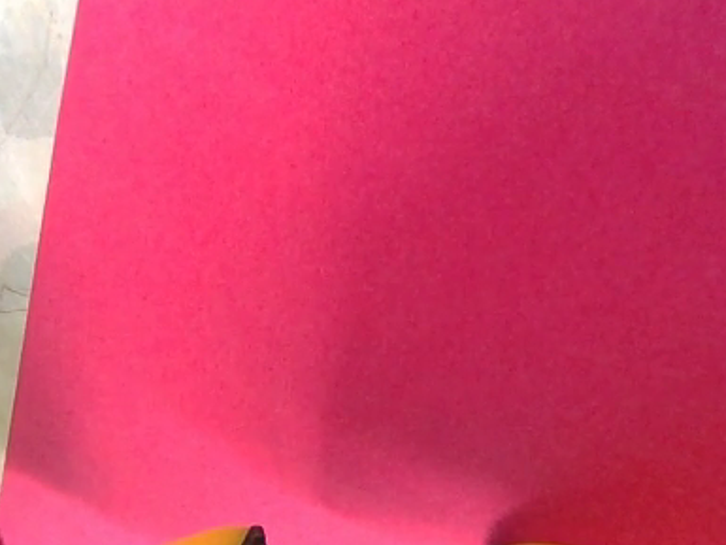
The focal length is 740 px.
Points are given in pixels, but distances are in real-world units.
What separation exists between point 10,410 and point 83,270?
4.3 cm

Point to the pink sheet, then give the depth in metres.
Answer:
[540, 168], 0.068 metres

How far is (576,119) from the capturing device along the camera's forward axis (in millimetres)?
64

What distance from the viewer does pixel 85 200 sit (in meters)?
0.100

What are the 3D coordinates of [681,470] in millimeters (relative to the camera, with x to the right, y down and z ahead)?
(32, 20, 72)

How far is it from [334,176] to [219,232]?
0.019 meters

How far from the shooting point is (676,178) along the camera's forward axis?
0.062 meters

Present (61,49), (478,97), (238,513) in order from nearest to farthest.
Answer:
(478,97) → (61,49) → (238,513)

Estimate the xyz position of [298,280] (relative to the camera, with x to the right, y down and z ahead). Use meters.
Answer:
(-0.007, 0.001, 0.087)

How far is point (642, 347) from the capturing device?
0.228 ft

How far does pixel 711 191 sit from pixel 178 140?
0.058 m

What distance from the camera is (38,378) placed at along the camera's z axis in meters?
0.124

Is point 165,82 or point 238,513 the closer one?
point 165,82

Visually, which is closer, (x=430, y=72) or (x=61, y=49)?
(x=430, y=72)

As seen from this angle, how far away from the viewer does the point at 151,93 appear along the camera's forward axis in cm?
8.7

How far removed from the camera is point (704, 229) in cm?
6.3

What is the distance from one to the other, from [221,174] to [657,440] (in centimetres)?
5.5

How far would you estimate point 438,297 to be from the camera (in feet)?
0.258
